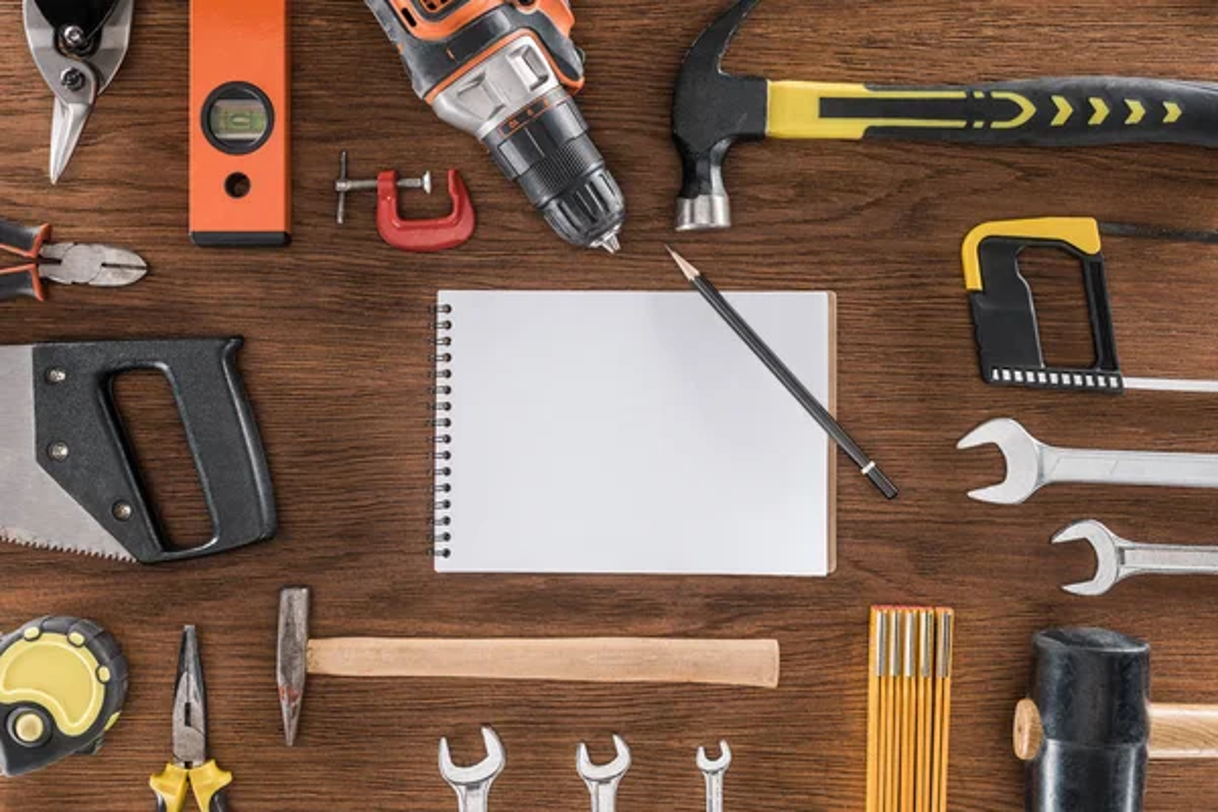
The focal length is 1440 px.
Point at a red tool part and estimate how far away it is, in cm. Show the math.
Position in the image: (423, 228)
Edge pixels: (376, 214), (474, 224)
Size in pixels = √((474 - 376)² + (224 - 214)²) = 99 px
Physical size ≈ 5.2 cm
Distance = focal length · physical size / size in pixels = 1440 · 5.2 / 99 = 75.6 cm
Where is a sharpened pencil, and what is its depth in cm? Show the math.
Position in the image: (786, 376)
Edge pixels: (668, 248), (896, 496)
Size in pixels = √((896 - 668)² + (496 - 248)²) = 337 px
Physical size ≈ 17.7 cm
Distance = focal length · physical size / size in pixels = 1440 · 17.7 / 337 = 75.6 cm
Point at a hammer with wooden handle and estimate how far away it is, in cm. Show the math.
Position in the image: (506, 658)
Edge pixels: (279, 654), (778, 662)
Size in pixels = √((778 - 279)² + (662 - 654)²) = 499 px
Physical size ≈ 26.4 cm
Distance = focal length · physical size / size in pixels = 1440 · 26.4 / 499 = 76.2 cm
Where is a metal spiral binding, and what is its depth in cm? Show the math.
Position in the image: (441, 435)
Edge pixels: (441, 305), (441, 557)
Size in pixels = 557 - 305 = 252 px
Physical size ≈ 13.4 cm
Distance = focal length · physical size / size in pixels = 1440 · 13.4 / 252 = 76.6 cm
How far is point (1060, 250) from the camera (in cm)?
77.1
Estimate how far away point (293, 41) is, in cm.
76.8
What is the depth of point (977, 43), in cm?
77.2
